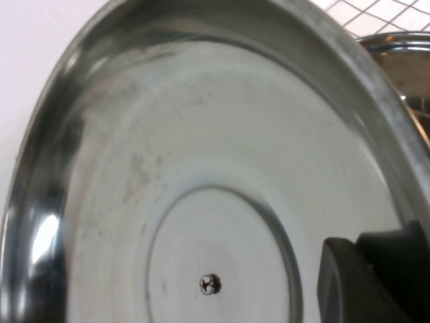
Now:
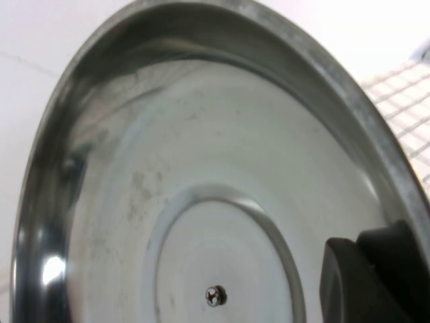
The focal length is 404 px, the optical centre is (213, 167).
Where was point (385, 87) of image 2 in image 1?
out of view
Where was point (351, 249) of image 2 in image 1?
on the gripper
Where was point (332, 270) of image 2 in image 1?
on the gripper
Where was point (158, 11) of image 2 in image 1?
out of view
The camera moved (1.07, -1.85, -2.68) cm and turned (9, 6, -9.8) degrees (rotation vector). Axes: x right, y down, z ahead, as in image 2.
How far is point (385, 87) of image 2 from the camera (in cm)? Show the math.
Match in image 1: out of view, so can't triangulate
Depth by eye ≈ 78.3 cm
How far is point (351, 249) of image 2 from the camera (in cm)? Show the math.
Match in image 1: it moves with the camera, so can't triangulate
Depth by eye ≈ 10.2 cm
